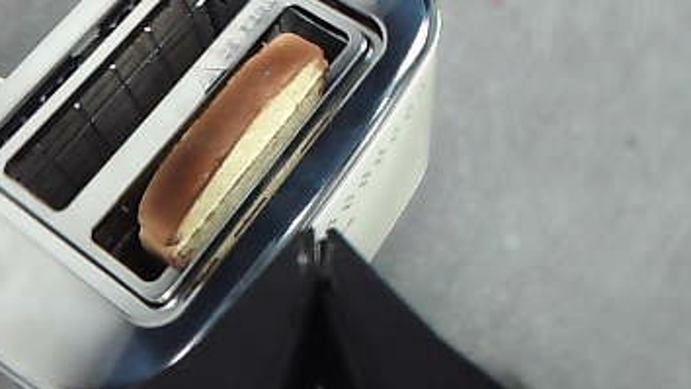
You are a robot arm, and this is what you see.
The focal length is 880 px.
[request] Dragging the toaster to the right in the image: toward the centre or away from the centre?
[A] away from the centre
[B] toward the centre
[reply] [B]
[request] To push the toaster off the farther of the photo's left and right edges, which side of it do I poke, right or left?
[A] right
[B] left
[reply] [B]
